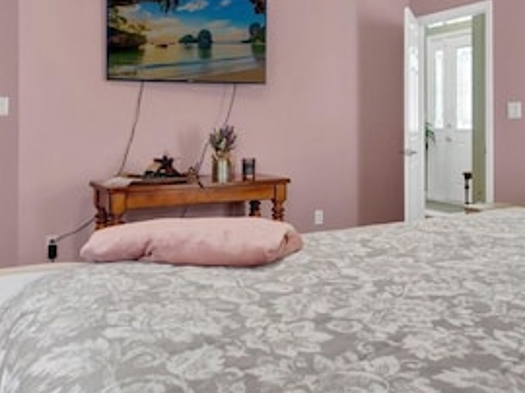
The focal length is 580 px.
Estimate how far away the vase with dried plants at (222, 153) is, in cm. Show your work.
Edge pixels: (224, 124), (217, 183)
True size ≈ 39.0 cm
Size in pixels = √((224 - 217)² + (183 - 124)²) = 59 px
Depth = focal length × true size / size in pixels = 580 × 39.0 / 59 = 383.4 cm
